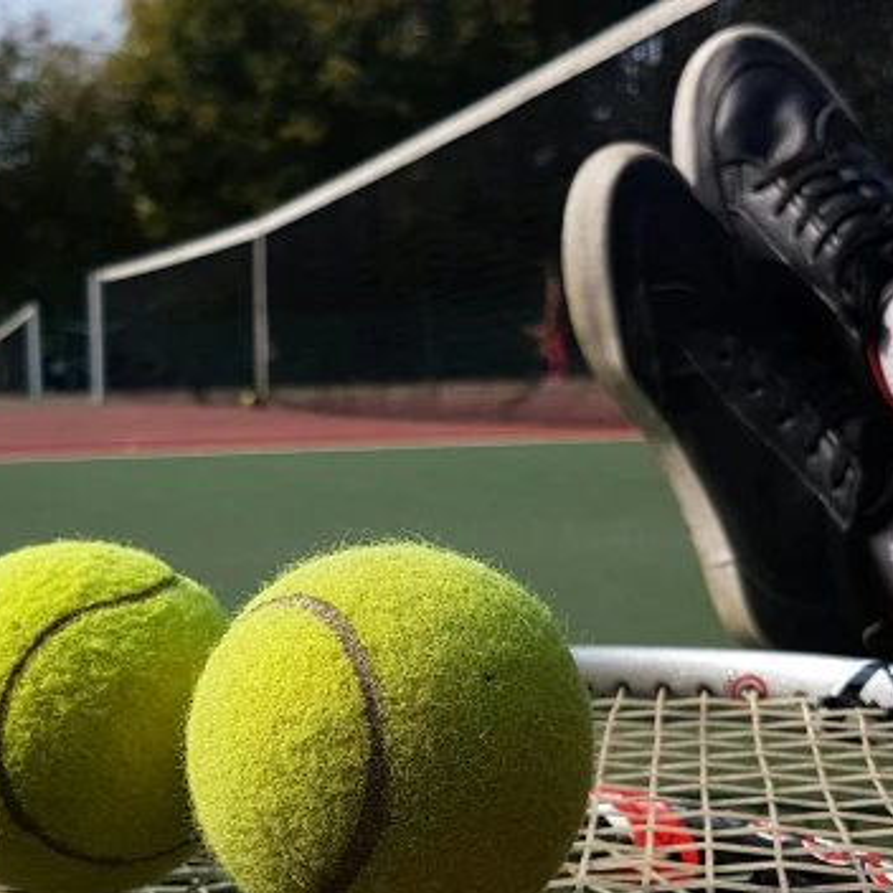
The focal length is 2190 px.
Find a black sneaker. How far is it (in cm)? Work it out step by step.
Location: (731, 404)
Endpoints: (594, 156), (858, 643)
Apparent size = sqrt((858 - 594)^2 + (643 - 156)^2) = 554 px
Actual size: about 25.7 cm
Depth = focal length * actual size / apparent size = 2190 * 25.7 / 554 = 101.6 cm
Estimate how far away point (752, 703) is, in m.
0.742
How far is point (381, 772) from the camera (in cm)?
56.0
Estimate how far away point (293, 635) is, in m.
0.579
